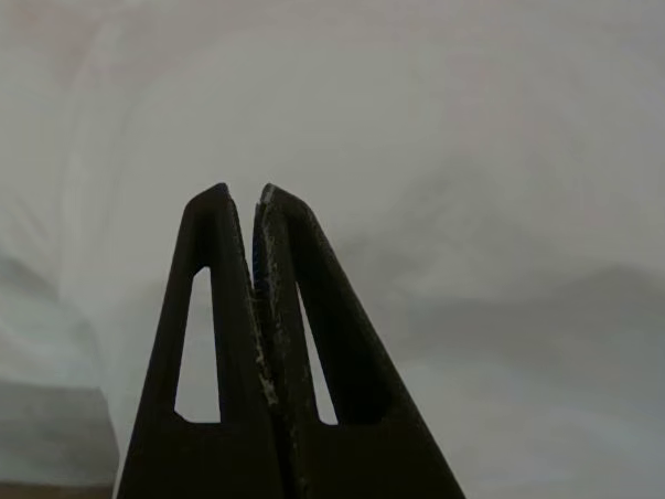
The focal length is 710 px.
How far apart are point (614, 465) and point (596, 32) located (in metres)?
0.203

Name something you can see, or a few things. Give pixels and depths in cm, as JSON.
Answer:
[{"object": "duvet", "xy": [428, 170], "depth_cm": 35.6}]

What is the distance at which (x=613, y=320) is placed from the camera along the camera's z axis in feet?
1.093

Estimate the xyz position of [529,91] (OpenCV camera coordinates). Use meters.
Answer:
(0.092, -0.076, 0.364)

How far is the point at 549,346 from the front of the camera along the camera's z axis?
339mm

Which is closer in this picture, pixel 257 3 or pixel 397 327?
pixel 397 327

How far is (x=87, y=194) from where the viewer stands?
425 mm

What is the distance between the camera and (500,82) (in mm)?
369

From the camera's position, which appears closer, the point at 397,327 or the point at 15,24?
the point at 397,327

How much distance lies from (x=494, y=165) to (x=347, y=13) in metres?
0.132

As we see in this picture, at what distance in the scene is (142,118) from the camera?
42.4cm

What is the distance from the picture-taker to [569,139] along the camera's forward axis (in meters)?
0.351

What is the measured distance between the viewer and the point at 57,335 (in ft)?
1.646

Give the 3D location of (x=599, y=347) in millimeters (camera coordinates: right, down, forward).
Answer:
(113, 42, 336)

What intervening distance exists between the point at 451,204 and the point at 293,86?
114mm

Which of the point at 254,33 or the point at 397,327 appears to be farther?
the point at 254,33

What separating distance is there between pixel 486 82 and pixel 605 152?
2.55 inches

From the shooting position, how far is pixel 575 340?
0.337 m
